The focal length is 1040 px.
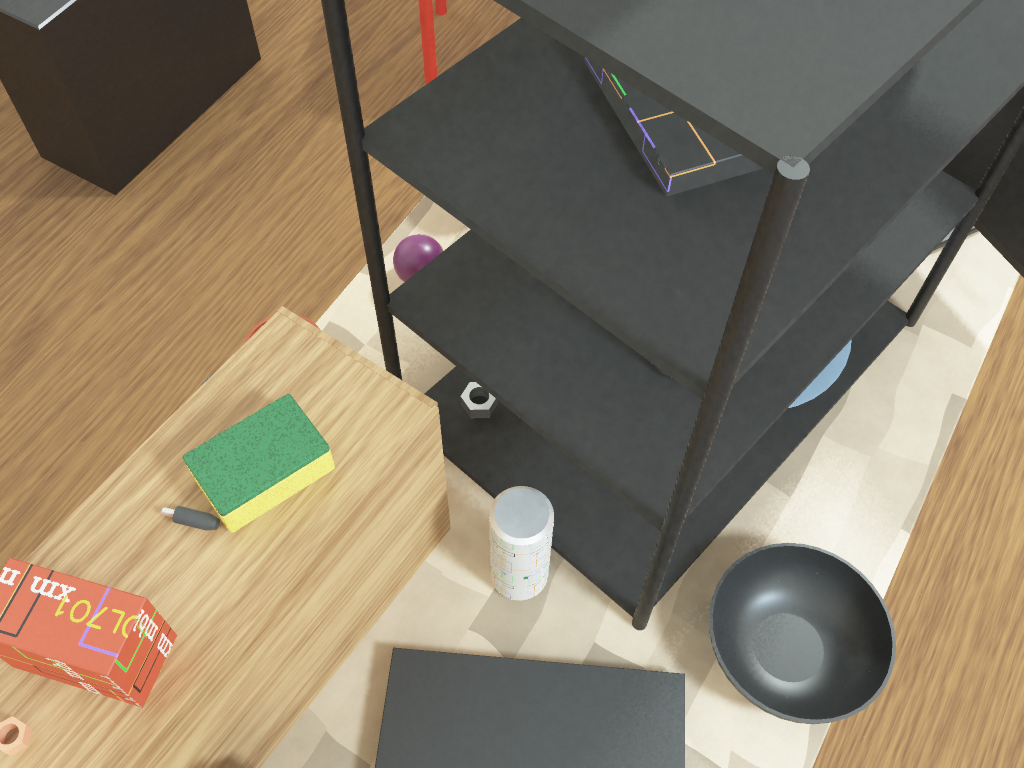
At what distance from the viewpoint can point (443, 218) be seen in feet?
3.887

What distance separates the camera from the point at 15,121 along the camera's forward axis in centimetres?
234.0

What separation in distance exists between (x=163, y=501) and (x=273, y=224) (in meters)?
1.520

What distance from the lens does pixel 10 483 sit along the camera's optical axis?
6.105ft

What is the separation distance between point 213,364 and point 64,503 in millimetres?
368

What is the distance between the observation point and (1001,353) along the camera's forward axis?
2.028m

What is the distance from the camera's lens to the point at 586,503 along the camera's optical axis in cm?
98.6

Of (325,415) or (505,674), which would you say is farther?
(505,674)

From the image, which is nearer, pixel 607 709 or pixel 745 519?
pixel 607 709

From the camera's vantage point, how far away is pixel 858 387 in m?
1.069

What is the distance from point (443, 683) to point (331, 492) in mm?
230

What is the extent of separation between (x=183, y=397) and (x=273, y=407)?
4.230 ft

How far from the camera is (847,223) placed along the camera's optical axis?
2.213 ft

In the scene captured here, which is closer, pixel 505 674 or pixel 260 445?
pixel 260 445

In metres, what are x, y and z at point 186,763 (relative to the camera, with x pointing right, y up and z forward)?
(-0.228, -0.266, 0.727)

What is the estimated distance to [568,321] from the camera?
2.836 feet

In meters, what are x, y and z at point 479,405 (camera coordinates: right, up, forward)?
(-0.032, -0.021, 1.022)
